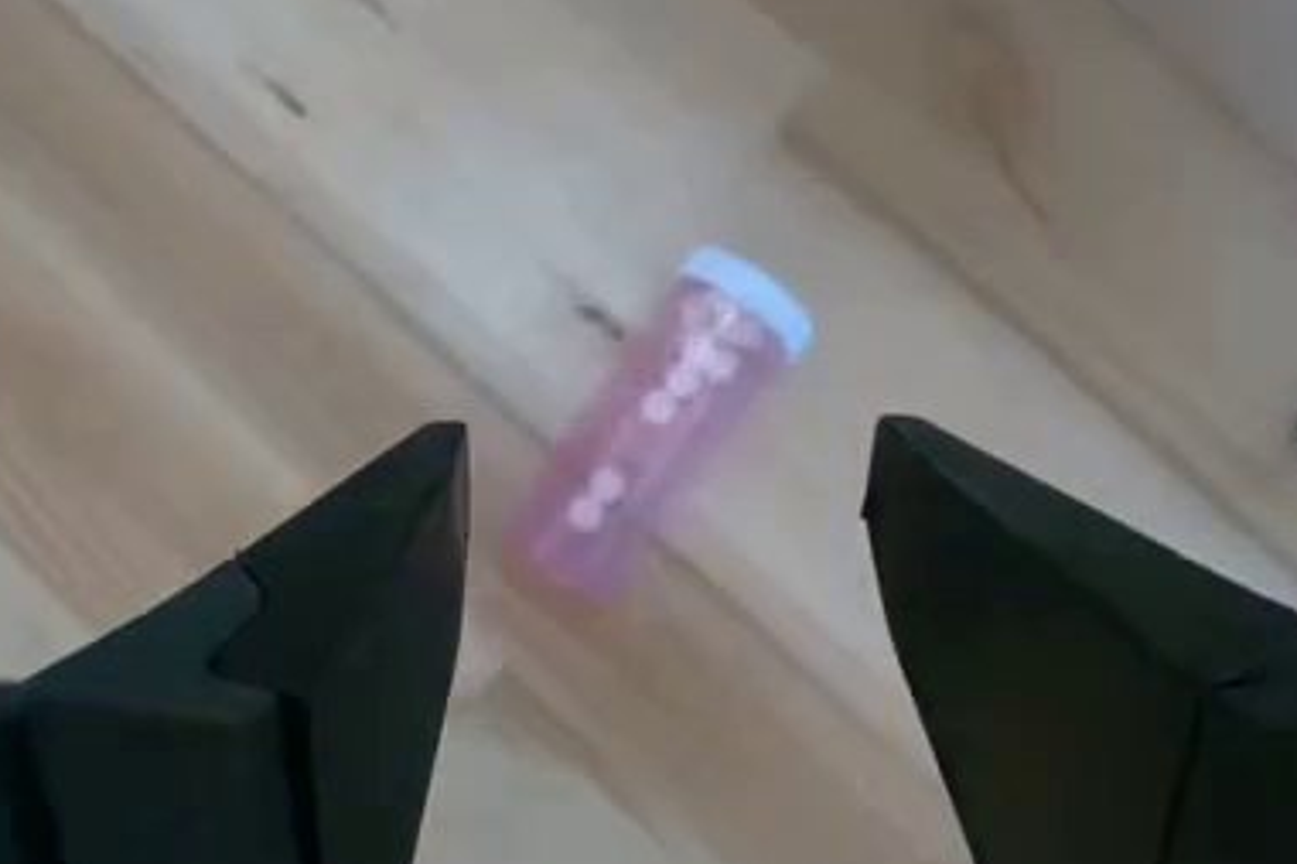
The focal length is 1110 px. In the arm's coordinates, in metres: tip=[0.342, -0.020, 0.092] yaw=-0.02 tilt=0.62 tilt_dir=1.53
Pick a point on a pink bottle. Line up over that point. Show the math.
Pink bottle: at (657, 418)
Going straight down, the gripper lands at: (621, 513)
Error right in the picture ~ 0.007 m
Error up in the picture ~ 0.017 m
Picture right, in the arm's axes = (cos(yaw), sin(yaw)) = (cos(-0.02), sin(-0.02)) = (1.000, -0.020)
Picture up, in the arm's axes = (-sin(yaw), cos(yaw)) = (0.020, 1.000)
Move = error right * picture right + error up * picture up = 0.007 * (1.000, -0.020) + 0.017 * (0.020, 1.000) = (0.007, 0.017) m
Target = tip + move = (0.342, -0.020) + (0.007, 0.017) = (0.349, -0.003) m
Distance to move = sqrt(0.007**2 + 0.017**2) = 0.018 m
Lined up before the move (within 0.02 m)? 0.018 < 0.02, so yes
